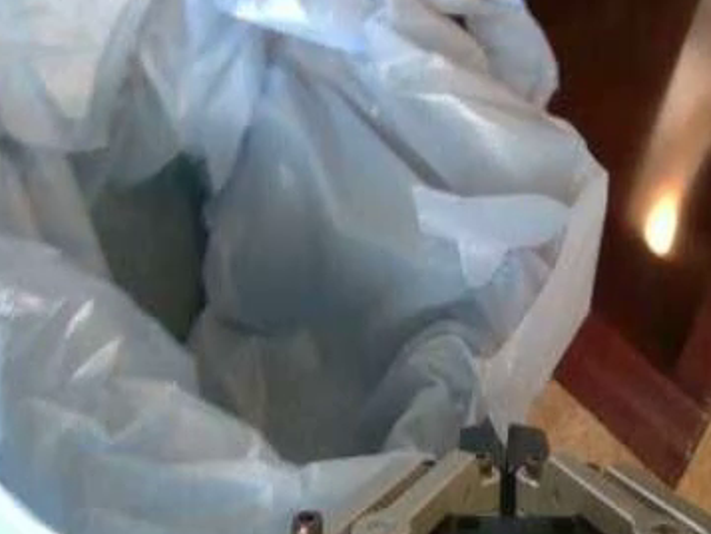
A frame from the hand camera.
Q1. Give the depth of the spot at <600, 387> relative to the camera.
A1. about 23.1 inches

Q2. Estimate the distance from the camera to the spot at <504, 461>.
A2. about 6.7 inches

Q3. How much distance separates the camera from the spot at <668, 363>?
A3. about 21.1 inches

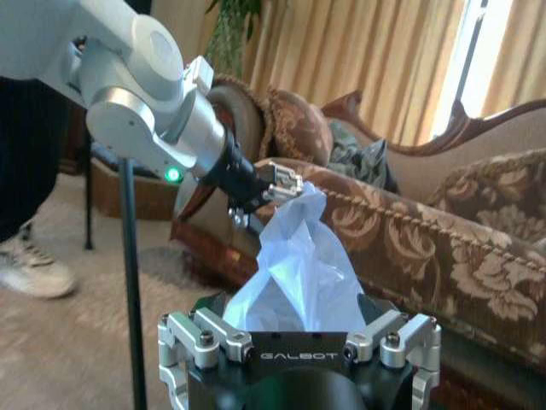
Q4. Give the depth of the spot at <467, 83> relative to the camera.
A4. about 81.8 inches

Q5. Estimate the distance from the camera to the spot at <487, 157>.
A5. about 58.0 inches

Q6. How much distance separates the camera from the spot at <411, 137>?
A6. about 87.2 inches

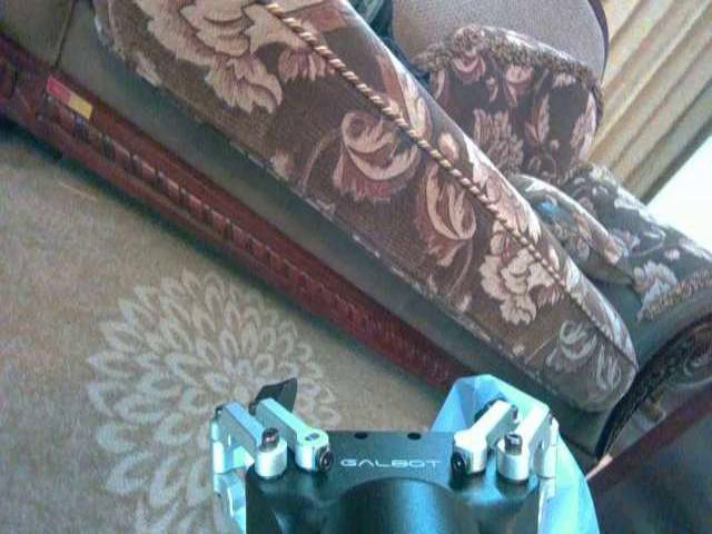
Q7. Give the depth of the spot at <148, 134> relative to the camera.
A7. about 22.7 inches

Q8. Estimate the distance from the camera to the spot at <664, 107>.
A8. about 95.2 inches

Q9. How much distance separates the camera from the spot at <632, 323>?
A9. about 40.4 inches

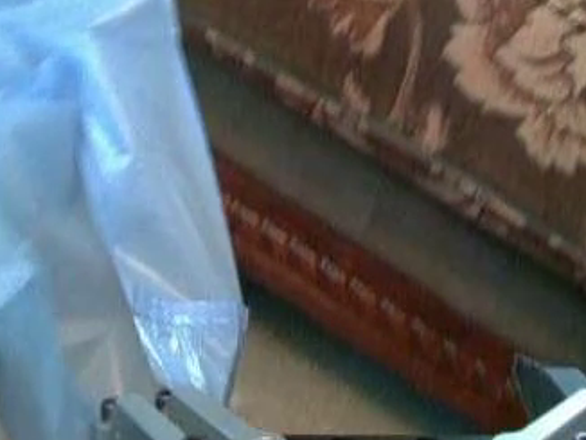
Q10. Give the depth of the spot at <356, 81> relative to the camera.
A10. about 22.8 inches

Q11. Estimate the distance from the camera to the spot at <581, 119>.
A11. about 21.6 inches

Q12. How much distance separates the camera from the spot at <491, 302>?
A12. about 26.1 inches

